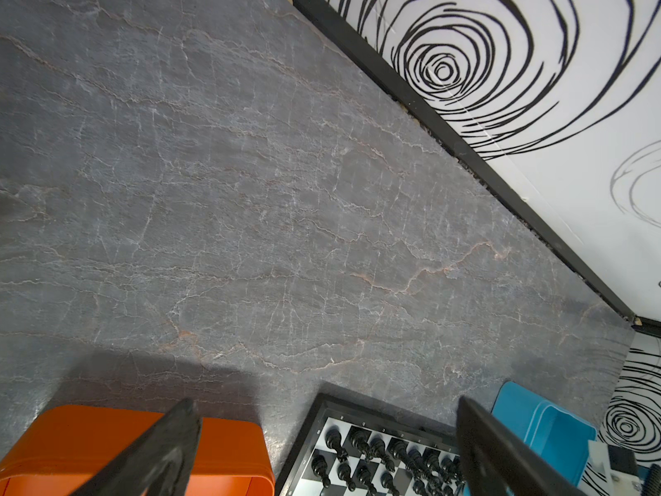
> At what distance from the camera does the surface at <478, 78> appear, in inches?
Roughly 11.6 in from the viewpoint.
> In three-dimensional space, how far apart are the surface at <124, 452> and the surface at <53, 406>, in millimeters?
They're about 223 mm apart.
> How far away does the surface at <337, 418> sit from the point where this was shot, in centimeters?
Roughly 29.4 cm.
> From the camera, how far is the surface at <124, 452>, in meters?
About 0.067 m.
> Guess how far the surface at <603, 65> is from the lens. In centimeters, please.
The surface at <603, 65> sits about 23.6 cm away.
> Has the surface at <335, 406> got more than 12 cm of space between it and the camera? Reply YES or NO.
YES
